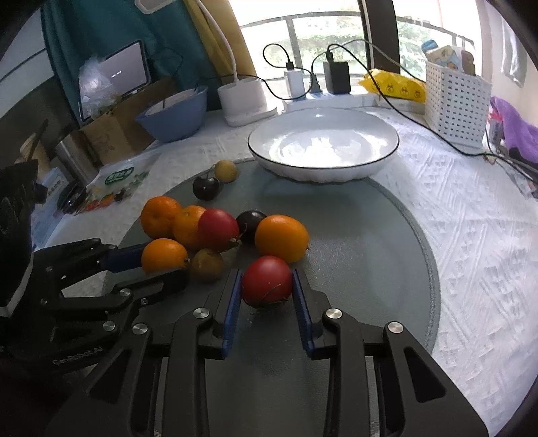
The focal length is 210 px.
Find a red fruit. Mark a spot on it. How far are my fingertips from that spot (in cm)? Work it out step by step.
Where the fingertips would meet: pixel (267, 277), depth ~ 12.9 cm
Red fruit: pixel (267, 282), depth ~ 10.9 cm
Ahead = object depth - fingertip depth = 10.9 - 12.9 = -2.0 cm
Right of the fingertips ~ 0.0 cm
Down from the fingertips ~ -0.3 cm
Straight-line distance = sqrt(ahead**2 + right**2 + down**2) = sqrt((-2.0)**2 + 0.0**2 + (-0.3)**2) = 2.0 cm
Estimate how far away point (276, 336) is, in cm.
11.4
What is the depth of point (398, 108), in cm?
28.8
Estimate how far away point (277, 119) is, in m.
0.269
